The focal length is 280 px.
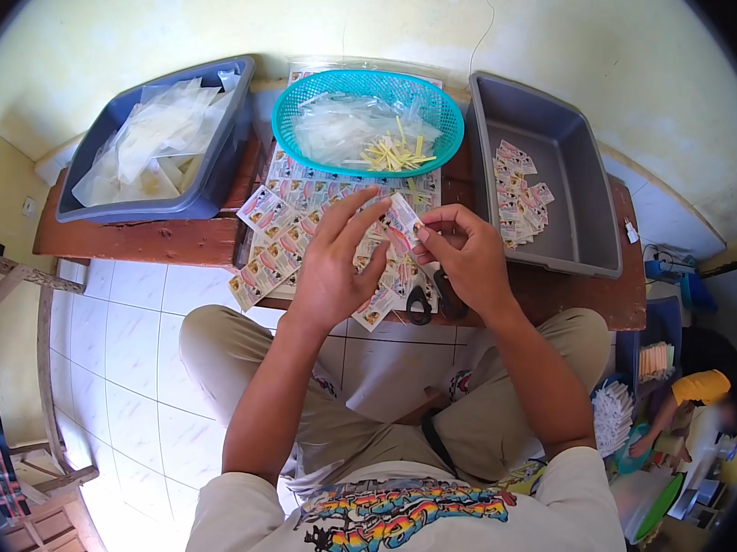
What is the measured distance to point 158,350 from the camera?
0.72 metres

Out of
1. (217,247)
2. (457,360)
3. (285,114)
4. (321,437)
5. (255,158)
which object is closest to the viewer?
(321,437)

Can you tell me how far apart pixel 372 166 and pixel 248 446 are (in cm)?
45.5

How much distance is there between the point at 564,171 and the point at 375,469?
747mm

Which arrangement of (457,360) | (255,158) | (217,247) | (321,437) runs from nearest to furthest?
(321,437), (217,247), (255,158), (457,360)

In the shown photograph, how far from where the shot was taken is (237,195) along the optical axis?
1.636 feet

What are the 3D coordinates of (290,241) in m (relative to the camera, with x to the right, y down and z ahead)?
(-0.134, -0.060, 0.471)

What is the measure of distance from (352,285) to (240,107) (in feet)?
1.23

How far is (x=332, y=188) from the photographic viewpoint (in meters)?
0.50

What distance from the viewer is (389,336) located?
765 millimetres

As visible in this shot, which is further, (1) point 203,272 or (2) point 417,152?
(1) point 203,272

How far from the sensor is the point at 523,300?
0.48 m

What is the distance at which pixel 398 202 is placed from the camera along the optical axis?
1.096ft

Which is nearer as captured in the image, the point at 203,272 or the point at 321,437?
the point at 321,437

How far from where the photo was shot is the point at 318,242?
0.28 m

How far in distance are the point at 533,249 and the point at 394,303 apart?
12.10 inches

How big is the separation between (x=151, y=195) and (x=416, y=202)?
0.51 meters

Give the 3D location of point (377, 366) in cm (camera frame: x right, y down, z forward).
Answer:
(2.4, 24.8, 74.4)

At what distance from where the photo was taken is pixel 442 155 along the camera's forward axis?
0.42 meters

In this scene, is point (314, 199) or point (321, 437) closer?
point (321, 437)

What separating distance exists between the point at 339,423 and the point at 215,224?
43.0 cm

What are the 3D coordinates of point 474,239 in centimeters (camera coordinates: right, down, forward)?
(11.6, -4.1, 29.4)

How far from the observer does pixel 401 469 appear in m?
0.35
